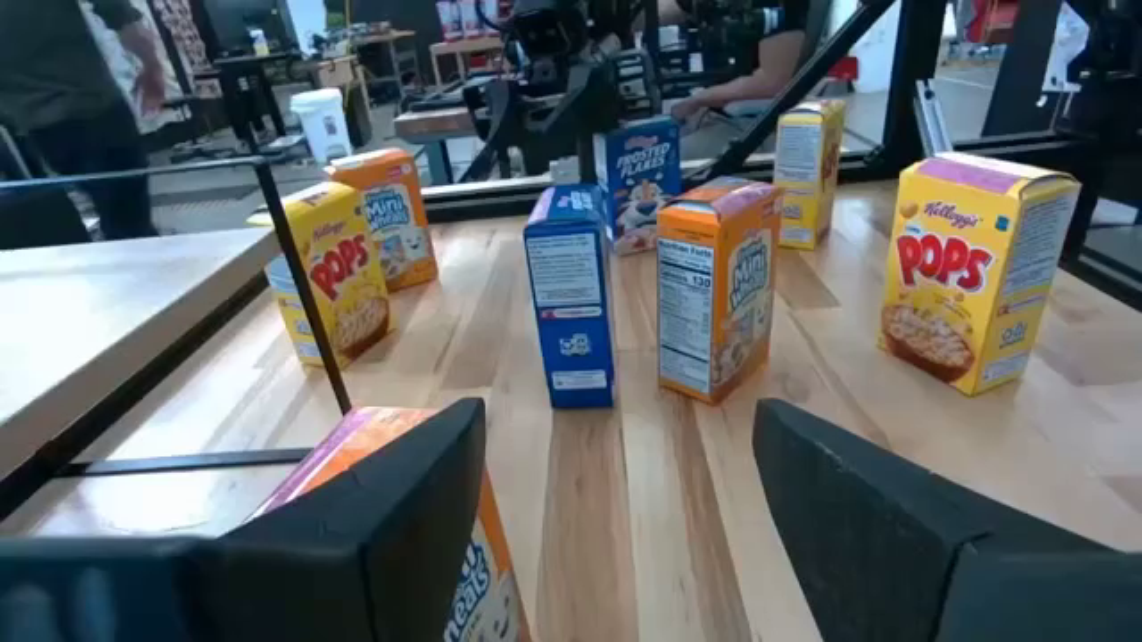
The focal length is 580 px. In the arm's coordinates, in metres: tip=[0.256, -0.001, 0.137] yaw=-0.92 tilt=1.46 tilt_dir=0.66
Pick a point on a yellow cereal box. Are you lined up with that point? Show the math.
Yellow cereal box: pixel (985, 207)
Where the gripper would land if it went straight down: below the image
Offset right in the image ≈ 0.201 m
Offset up in the image ≈ 0.205 m
Image right, in the arm's axes = (cos(yaw), sin(yaw)) = (cos(-0.92), sin(-0.92)) = (0.606, -0.796)
Image up, in the arm's axes = (-sin(yaw), cos(yaw)) = (0.796, 0.606)
Move = offset right × image right + offset up × image up = 0.201 × (0.606, -0.796) + 0.205 × (0.796, 0.606) = (0.285, -0.036) m
New position = tip + move = (0.256, -0.001) + (0.285, -0.036) = (0.541, -0.037) m
Length of the move = √(0.285² + (-0.036)²) = 0.287 m
Lined up (within 0.02 m)? 0.287 ≥ 0.02, so no
